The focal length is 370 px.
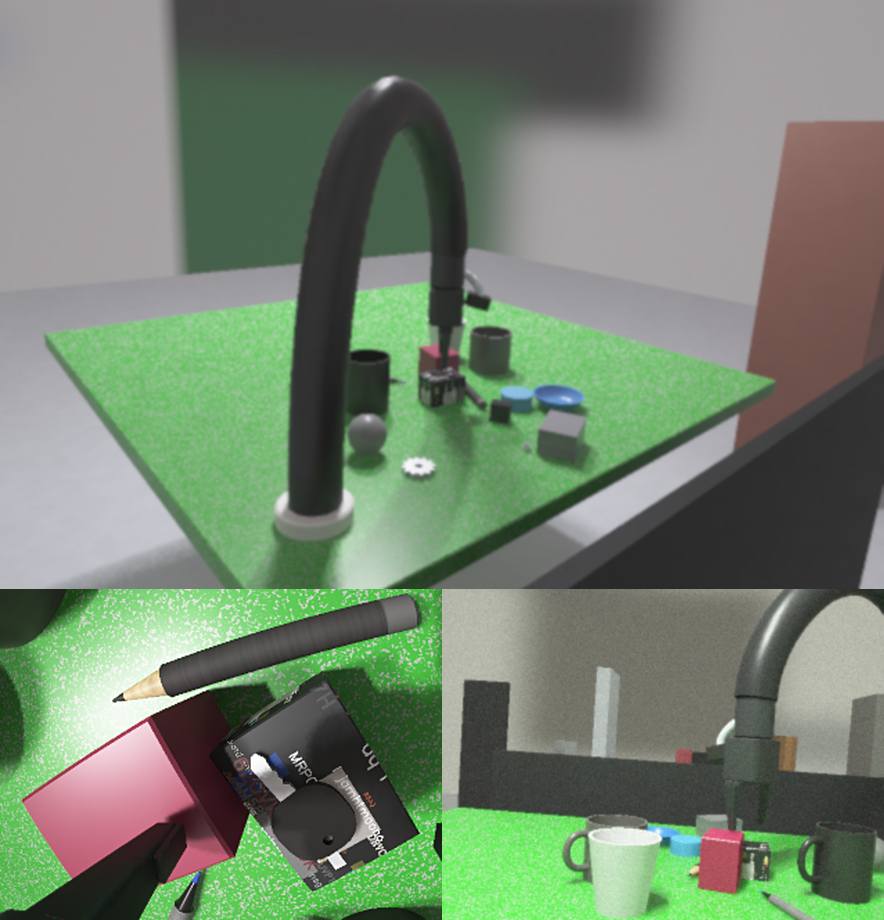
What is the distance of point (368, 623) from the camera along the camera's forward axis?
13.0 centimetres

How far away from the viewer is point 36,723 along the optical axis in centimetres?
19.7

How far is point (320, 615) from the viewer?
0.449ft

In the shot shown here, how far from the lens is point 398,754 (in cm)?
15.7

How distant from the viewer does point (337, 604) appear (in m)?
0.145

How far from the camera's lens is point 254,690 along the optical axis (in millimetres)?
164

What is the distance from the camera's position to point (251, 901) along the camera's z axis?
0.198 meters

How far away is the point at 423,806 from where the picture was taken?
16.1cm

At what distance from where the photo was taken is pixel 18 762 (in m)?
0.209
